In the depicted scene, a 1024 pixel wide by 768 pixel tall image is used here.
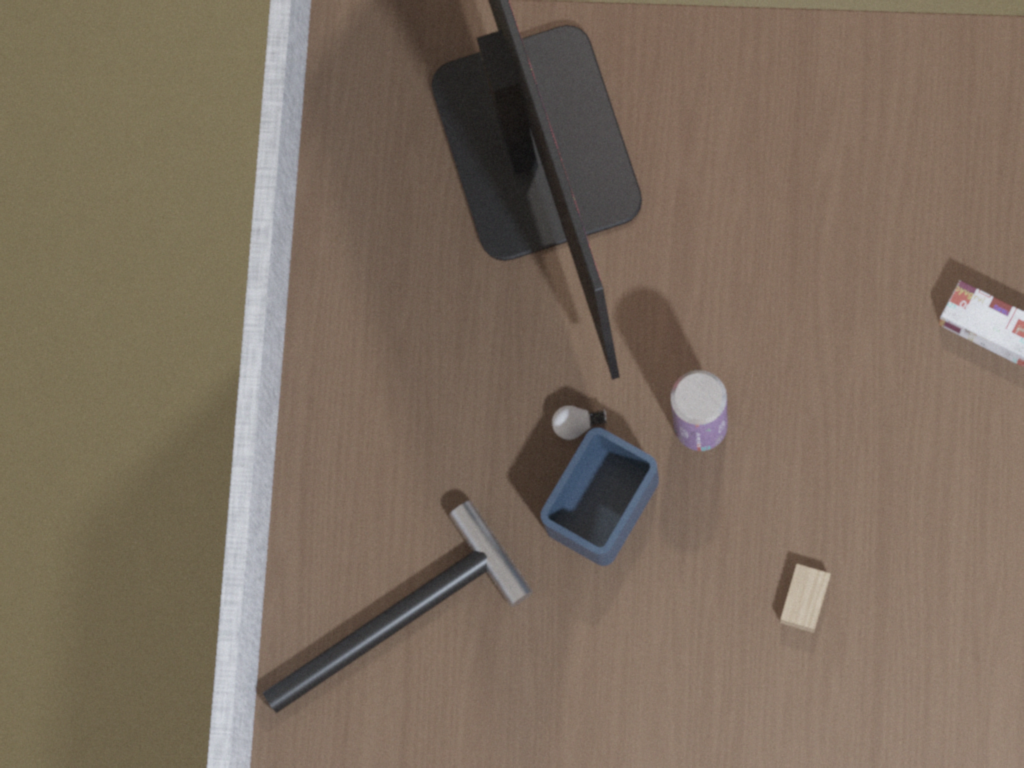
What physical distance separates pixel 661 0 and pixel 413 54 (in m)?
1.000

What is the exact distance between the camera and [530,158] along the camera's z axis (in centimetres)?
303.1

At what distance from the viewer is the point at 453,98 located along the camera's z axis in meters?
3.089

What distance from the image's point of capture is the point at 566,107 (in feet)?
10.097

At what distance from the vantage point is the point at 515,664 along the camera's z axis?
2966mm

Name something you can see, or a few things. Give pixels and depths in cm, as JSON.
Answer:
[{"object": "bin", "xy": [600, 496], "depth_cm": 299.4}, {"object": "can", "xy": [699, 410], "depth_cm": 287.1}]

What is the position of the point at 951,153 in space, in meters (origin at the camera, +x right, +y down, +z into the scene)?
(0.443, -0.232, 3.047)

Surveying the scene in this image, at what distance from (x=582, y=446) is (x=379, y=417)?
22.4cm

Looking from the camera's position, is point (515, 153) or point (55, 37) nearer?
point (515, 153)

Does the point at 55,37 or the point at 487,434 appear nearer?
the point at 487,434

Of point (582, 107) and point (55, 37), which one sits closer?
point (582, 107)

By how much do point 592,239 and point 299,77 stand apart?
1.124 feet

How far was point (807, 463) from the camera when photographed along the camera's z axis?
2.988 m

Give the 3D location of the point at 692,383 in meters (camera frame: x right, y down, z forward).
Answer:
(0.172, 0.000, 2.878)

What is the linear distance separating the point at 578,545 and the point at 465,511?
125 mm

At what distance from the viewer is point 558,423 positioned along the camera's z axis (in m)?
2.986

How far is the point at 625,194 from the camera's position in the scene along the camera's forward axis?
3.053 meters

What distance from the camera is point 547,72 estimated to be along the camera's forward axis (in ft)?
10.129
